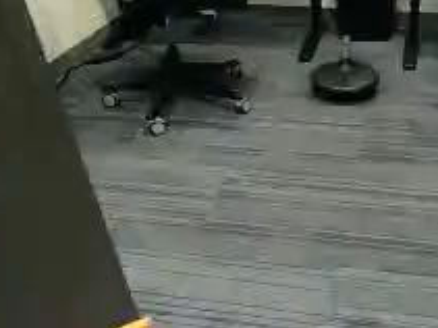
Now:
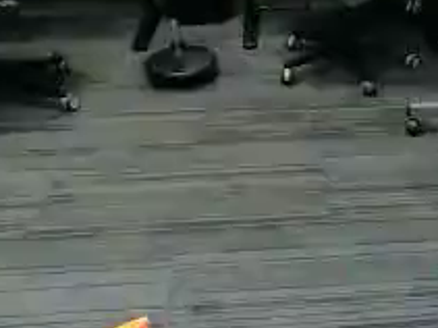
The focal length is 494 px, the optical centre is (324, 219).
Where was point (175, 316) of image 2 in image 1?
[333, 327]
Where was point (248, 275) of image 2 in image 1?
[406, 298]
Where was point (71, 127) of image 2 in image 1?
[243, 128]
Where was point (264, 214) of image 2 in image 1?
[423, 239]
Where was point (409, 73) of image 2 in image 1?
out of view
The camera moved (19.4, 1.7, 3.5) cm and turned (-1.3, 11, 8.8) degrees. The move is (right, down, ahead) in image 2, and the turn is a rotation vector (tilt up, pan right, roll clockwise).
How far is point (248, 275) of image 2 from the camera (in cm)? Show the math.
In image 1: (406, 298)
Lens distortion: small
Without the rotation = (406, 298) rotated by (1.3, -11, -8.8) degrees = (321, 279)
Shift in x = 321 - 248 = 73 px
Pixels from centre = 321 - 324 = -3 px
Depth = (focal length * move right - pixels from centre * move ahead) / shift = (494 * 19.4 - (-3) * 3.5) / 73 = (9583.6 - (-10.5)) / 73 = 9594.1 / 73 = 131.4 cm
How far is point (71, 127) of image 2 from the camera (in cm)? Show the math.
In image 1: (243, 128)
Lens distortion: small
Without the rotation = (243, 128) rotated by (1.3, -11, -8.8) degrees = (126, 133)
Shift in x = 126 - 71 = 55 px
Pixels from centre = 126 - 324 = -198 px
Depth = (focal length * move right - pixels from centre * move ahead) / shift = (494 * 19.4 - (-198) * 3.5) / 55 = (9583.6 - (-693)) / 55 = 10276.6 / 55 = 186.8 cm
